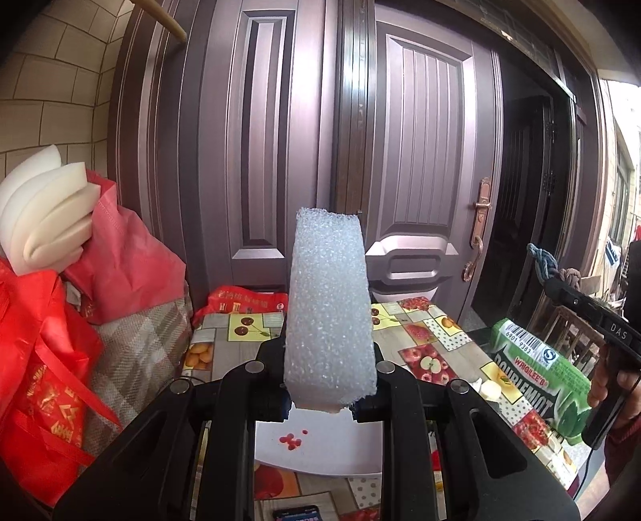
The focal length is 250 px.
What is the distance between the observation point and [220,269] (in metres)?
0.958

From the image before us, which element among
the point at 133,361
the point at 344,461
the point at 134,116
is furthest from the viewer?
the point at 134,116

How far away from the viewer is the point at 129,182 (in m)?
0.572

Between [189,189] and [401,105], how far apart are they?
34.11 inches

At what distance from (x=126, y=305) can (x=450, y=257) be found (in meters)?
1.304

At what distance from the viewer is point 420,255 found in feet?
3.546

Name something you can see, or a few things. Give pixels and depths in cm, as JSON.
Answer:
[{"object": "sponge", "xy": [329, 309], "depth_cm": 8.5}, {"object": "sheet", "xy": [321, 445], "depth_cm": 37.7}]

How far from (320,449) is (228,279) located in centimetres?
77.2

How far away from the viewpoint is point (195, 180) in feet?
2.586

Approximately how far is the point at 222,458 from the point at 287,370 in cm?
3.6

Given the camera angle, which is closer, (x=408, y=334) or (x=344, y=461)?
(x=344, y=461)

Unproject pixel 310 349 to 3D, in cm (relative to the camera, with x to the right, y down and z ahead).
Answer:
(-0.2, 2.8, 7.6)

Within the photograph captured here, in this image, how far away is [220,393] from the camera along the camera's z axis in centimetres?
6.4

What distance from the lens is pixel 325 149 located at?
802 millimetres

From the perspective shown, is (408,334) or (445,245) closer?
(408,334)

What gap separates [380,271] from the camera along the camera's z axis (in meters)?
1.079

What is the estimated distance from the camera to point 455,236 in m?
1.072

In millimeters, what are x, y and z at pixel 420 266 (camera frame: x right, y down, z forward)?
(487, 21, 1103)
